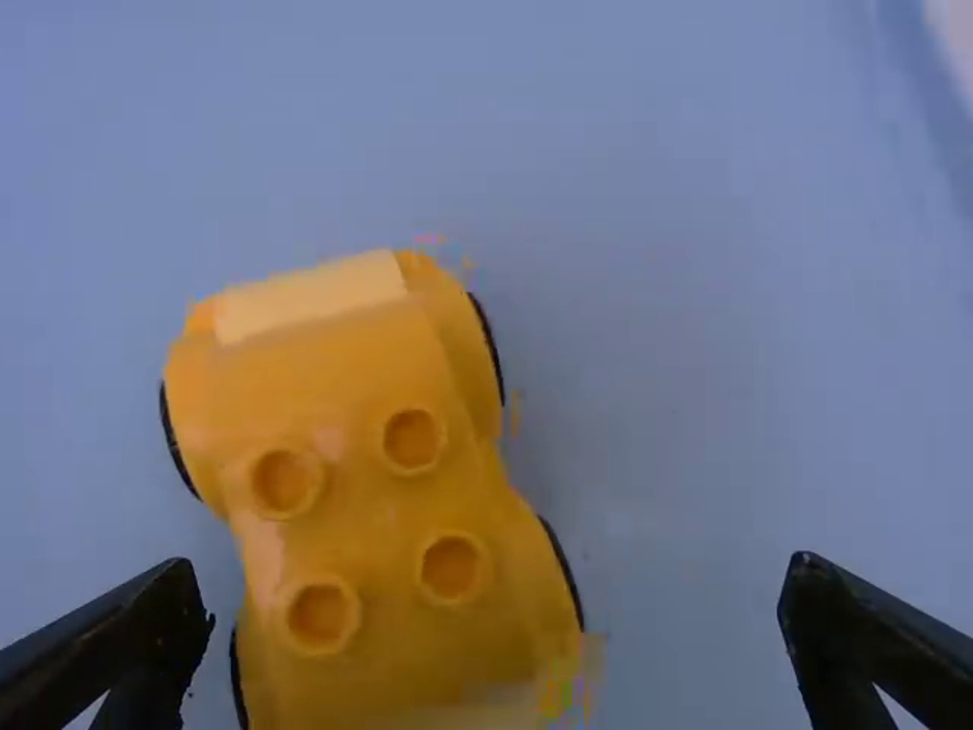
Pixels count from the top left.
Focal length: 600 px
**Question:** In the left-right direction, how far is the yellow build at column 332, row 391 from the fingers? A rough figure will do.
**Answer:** That's 0.02 m left.

